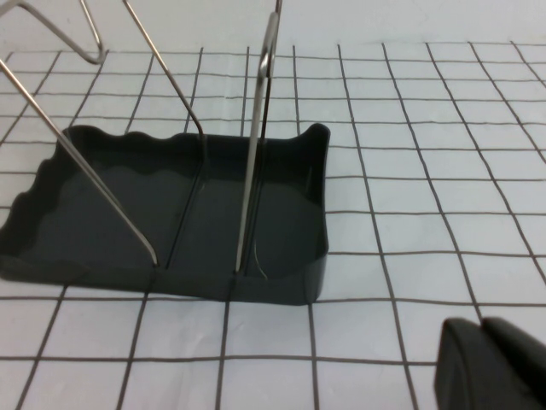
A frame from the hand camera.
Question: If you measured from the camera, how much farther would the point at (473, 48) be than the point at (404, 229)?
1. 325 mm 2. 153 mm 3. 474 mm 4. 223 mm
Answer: 4

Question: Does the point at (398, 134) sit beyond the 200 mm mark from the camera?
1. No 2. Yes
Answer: 2

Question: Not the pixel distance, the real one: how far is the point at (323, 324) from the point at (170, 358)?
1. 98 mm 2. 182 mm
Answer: 1

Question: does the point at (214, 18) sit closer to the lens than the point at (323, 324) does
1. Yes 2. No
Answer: 2

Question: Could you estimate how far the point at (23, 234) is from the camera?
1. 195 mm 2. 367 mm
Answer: 2

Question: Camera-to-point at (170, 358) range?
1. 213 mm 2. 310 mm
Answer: 2

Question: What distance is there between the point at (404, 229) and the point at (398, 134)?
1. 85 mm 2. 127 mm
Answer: 2

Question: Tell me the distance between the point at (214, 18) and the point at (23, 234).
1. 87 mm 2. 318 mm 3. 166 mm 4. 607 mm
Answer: 2

